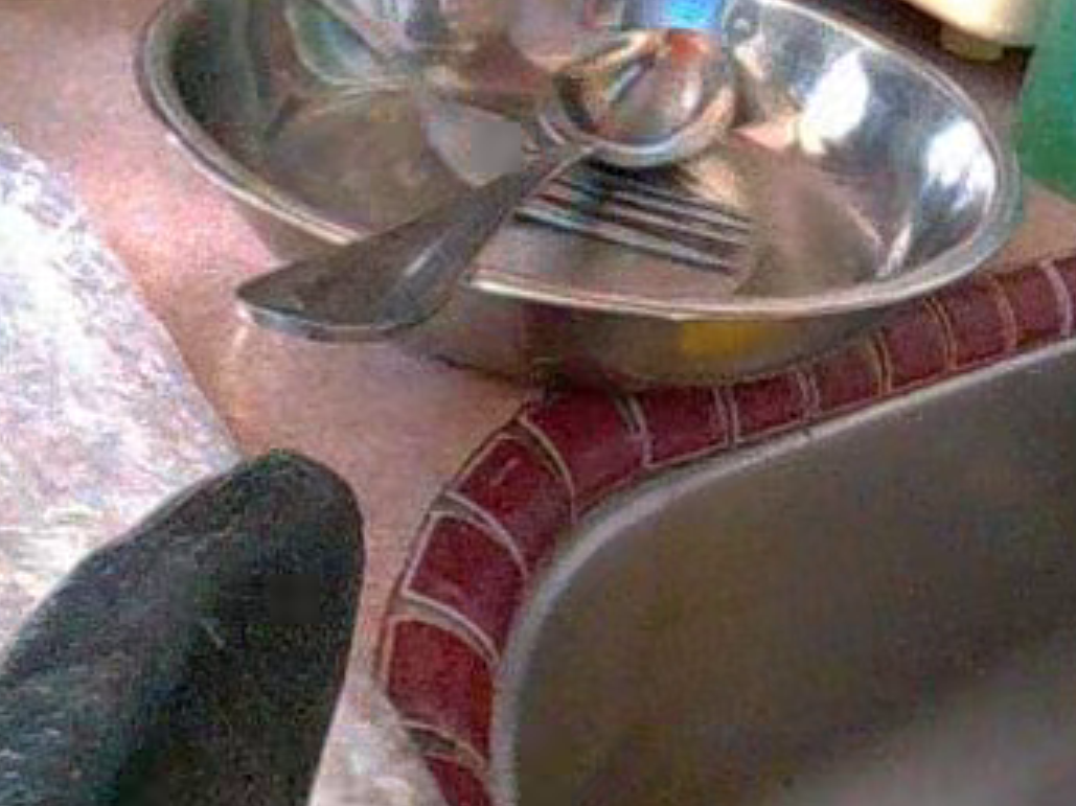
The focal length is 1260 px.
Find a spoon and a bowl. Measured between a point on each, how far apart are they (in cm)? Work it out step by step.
Spoon: at (641, 105), depth ≈ 27.3 cm
Bowl: at (870, 183), depth ≈ 26.2 cm
Difference across the image ≈ 5.2 cm
Depth difference = 27.3 - 26.2 = 1.1 cm
Distance = sqrt(difference across the image^2 + depth difference^2) = sqrt(5.2^2 + 1.1^2) = 5.3 cm
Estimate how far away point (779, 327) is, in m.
0.19
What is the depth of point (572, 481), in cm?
20.3
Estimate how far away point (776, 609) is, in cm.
25.9
